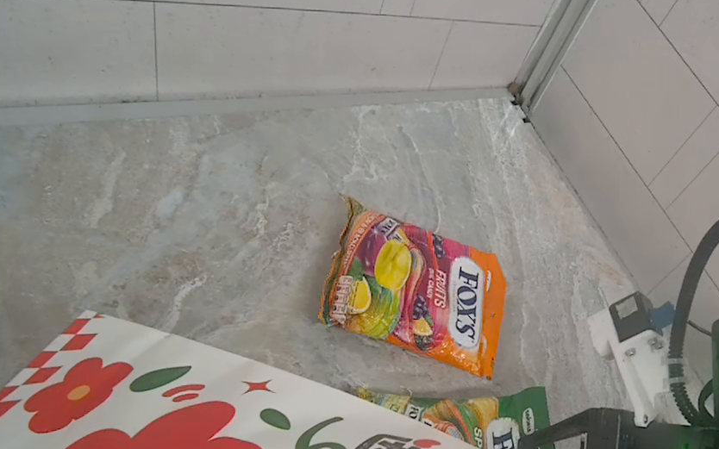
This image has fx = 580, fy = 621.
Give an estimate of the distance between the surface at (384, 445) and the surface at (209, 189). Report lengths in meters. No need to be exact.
about 0.41 meters
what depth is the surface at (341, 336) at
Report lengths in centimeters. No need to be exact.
about 51 centimeters
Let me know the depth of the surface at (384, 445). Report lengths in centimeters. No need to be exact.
about 19 centimeters
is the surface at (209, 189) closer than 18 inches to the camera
no
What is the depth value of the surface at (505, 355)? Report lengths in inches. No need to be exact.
about 21 inches
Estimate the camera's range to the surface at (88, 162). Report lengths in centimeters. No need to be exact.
about 55 centimeters
